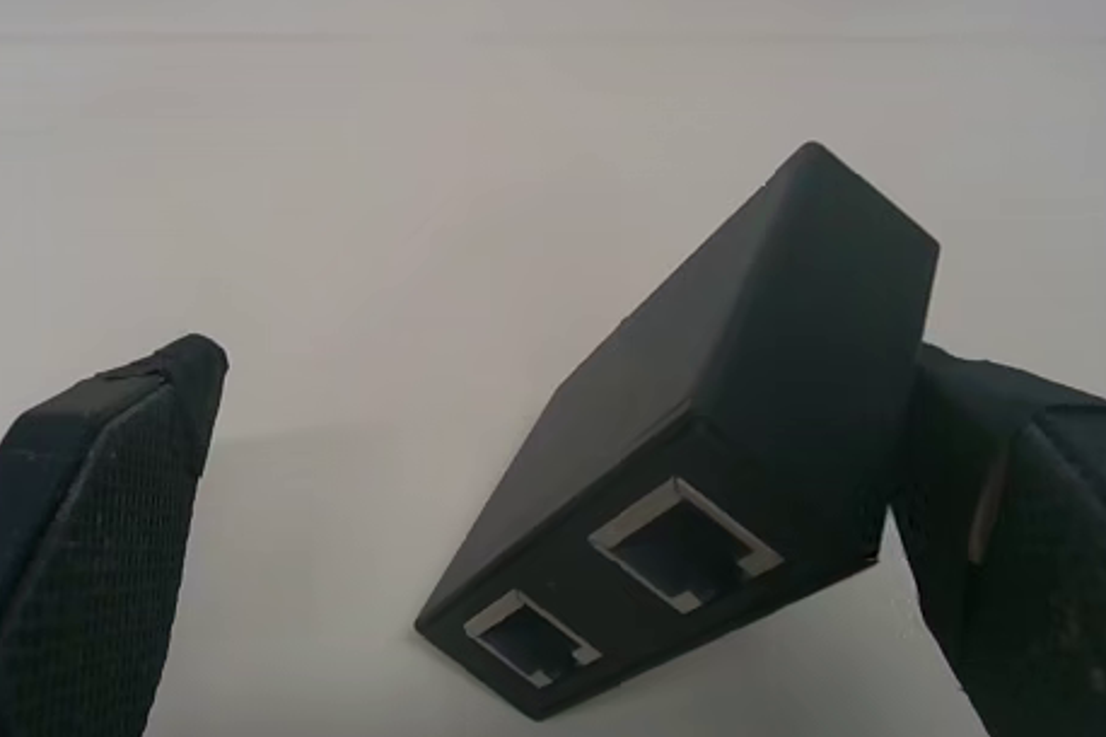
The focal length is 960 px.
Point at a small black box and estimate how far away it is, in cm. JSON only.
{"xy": [694, 484], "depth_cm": 7.8}
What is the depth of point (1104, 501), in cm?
6.4
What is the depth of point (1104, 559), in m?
0.063
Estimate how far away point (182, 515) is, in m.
0.089
